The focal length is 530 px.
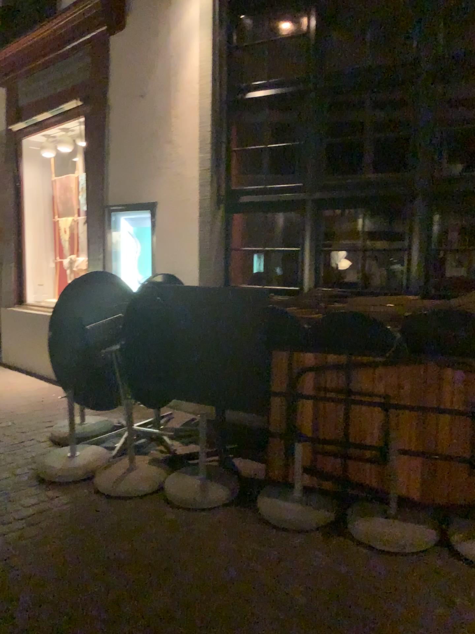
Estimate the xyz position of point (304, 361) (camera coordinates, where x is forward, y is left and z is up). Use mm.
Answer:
(2990, -384, -292)

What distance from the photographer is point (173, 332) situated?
3549 millimetres

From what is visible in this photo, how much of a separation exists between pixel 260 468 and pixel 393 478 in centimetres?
87

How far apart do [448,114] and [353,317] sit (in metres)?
1.67

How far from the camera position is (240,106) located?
169 inches

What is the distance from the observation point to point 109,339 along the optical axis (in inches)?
149

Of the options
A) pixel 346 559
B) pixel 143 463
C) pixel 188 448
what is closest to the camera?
pixel 346 559

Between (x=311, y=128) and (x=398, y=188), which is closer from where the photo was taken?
(x=398, y=188)

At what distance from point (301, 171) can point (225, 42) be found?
1.23 m

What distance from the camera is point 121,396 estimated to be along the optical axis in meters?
3.71

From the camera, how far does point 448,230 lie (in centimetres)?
368

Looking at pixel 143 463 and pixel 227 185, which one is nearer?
pixel 143 463

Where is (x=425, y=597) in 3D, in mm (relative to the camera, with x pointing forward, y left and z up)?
(2178, -781, -1183)

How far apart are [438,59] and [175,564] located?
353 cm

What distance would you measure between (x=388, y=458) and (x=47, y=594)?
69.1 inches

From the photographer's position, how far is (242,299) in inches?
128

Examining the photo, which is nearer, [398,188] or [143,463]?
[143,463]

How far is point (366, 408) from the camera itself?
2.85m

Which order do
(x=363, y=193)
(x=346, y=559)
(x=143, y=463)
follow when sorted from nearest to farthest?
1. (x=346, y=559)
2. (x=143, y=463)
3. (x=363, y=193)

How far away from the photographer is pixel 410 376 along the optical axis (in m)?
2.78

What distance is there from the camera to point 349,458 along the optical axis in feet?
9.45

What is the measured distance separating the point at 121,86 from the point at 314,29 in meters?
1.84

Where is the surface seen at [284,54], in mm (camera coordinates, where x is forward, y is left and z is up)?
(4090, -372, 1980)
